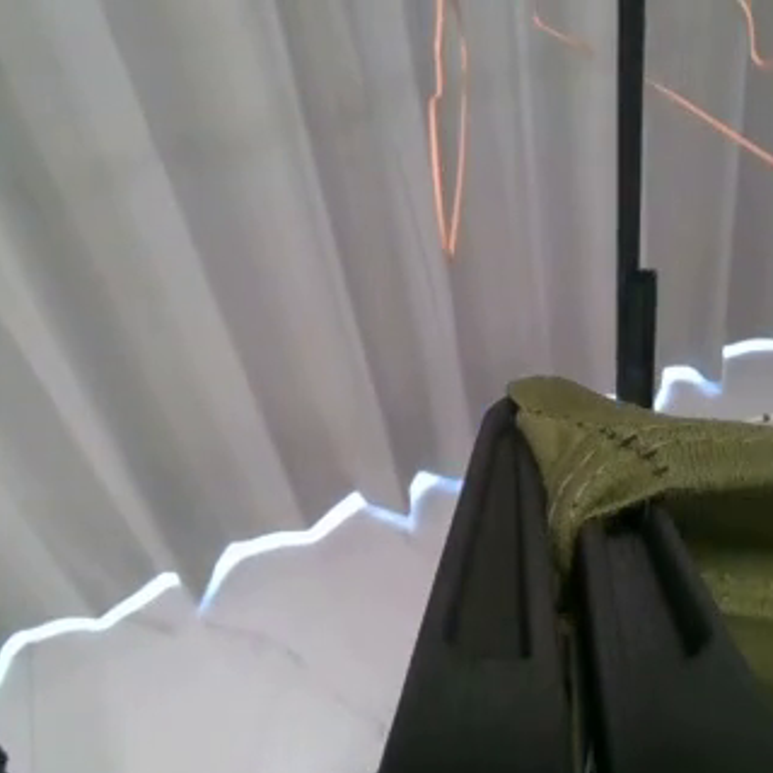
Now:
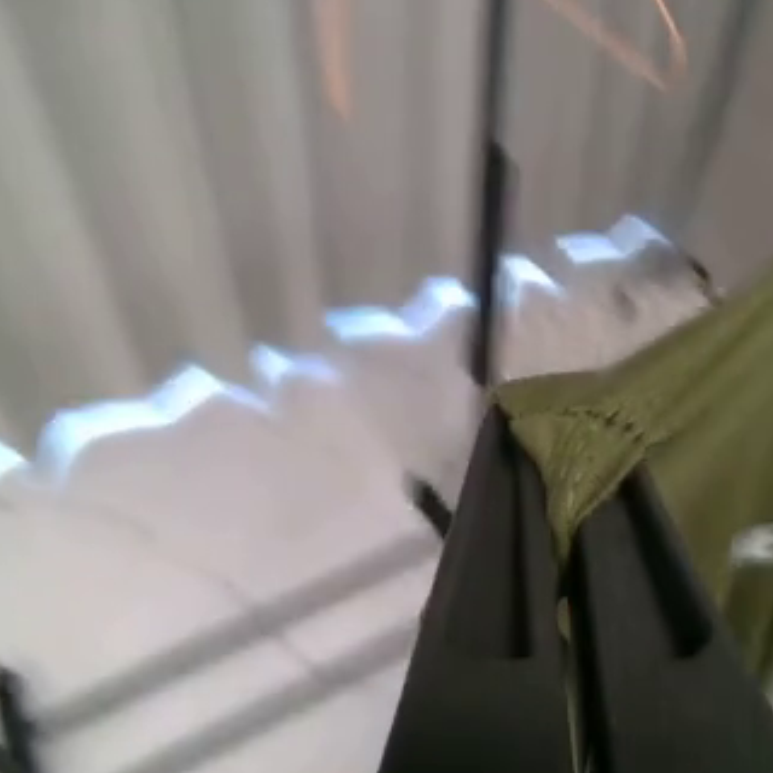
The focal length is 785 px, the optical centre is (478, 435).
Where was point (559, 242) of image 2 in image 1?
[726, 351]
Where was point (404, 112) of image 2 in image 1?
[547, 232]
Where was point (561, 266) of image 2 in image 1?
[731, 377]
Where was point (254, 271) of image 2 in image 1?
[403, 397]
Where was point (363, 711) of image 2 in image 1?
out of view
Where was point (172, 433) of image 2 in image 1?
[321, 555]
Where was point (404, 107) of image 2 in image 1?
[547, 227]
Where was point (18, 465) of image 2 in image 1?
[182, 593]
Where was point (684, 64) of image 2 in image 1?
out of view
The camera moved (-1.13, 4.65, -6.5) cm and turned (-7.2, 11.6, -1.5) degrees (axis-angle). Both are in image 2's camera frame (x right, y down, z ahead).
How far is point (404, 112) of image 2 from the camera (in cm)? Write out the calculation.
In image 1: (547, 232)
Lens distortion: small
Corrected for the turn = (547, 232) rotated by (7.2, -11.6, 1.5) degrees = (394, 122)
Parallax in x = 394 - 404 = -10 px
Pixels from centre = 394 - 478 = -84 px
Depth = (focal length * move right - pixels from centre * move ahead) / parallax = (785 * (-1.13) - (-84) * (-6.5)) / (-10) = (-887.05 - 546) / (-10) = -1433.05 / (-10) = 143.3 cm
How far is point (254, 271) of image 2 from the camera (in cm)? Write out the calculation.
In image 1: (403, 397)
Lens distortion: small
Corrected for the turn = (403, 397) rotated by (7.2, -11.6, 1.5) degrees = (237, 289)
Parallax in y = 289 - 271 = 18 px
Pixels from centre = 289 - 435 = -146 px
Depth = (focal length * move down - pixels from centre * move ahead) / parallax = (785 * 4.65 - (-146) * (-6.5)) / 18 = (3650.25 - 949) / 18 = 2701.25 / 18 = 150.1 cm
